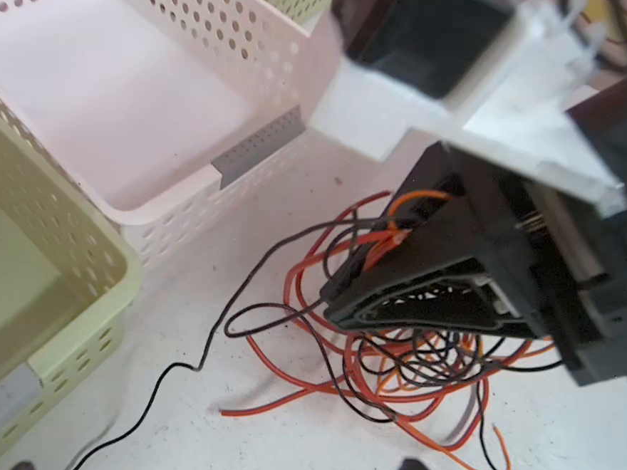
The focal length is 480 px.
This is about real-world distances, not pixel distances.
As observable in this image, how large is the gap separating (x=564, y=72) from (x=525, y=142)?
0.02 metres

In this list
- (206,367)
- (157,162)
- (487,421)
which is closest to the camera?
(206,367)

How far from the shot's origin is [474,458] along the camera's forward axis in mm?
306

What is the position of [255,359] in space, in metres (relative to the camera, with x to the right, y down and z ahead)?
(-0.038, 0.071, 0.294)

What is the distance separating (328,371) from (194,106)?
0.756ft

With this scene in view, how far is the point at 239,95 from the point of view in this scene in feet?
1.37

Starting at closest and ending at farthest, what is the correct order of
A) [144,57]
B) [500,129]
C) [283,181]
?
[500,129] < [283,181] < [144,57]

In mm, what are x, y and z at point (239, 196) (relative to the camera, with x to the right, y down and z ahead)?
(-54, -26, 335)

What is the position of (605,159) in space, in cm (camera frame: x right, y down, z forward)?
(8.2, -2.1, 15.9)

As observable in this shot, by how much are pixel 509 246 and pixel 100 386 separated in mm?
216

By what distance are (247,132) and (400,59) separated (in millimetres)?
291

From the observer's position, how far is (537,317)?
18.7 centimetres

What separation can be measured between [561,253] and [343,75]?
0.303ft

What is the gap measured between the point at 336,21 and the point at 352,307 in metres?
0.12

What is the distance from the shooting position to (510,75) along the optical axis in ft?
0.44

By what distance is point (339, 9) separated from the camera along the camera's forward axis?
126mm

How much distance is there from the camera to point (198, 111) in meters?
0.39

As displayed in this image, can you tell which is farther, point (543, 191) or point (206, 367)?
point (206, 367)

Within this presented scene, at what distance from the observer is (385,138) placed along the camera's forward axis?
13.3 centimetres

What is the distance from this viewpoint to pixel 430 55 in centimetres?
12.0

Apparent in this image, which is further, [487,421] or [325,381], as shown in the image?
[487,421]

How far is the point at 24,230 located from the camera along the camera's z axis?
279mm

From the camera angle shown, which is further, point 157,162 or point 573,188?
point 157,162
